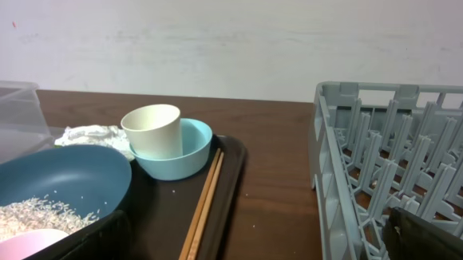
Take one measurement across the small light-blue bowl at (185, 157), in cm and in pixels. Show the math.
Real size: about 10.9 cm
Edge pixels: (150, 175), (211, 129)
Size in the image = sqrt((211 - 150)^2 + (175 - 129)^2) = 76 px
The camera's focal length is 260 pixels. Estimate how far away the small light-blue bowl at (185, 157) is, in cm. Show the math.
Distance = focal length * real size / size in the image = 260 * 10.9 / 76 = 37.3 cm
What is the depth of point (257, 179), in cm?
37.7
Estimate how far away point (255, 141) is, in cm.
46.5
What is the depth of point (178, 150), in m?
0.361
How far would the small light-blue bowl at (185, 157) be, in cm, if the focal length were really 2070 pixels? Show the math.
Distance = focal length * real size / size in the image = 2070 * 10.9 / 76 = 296.9 cm
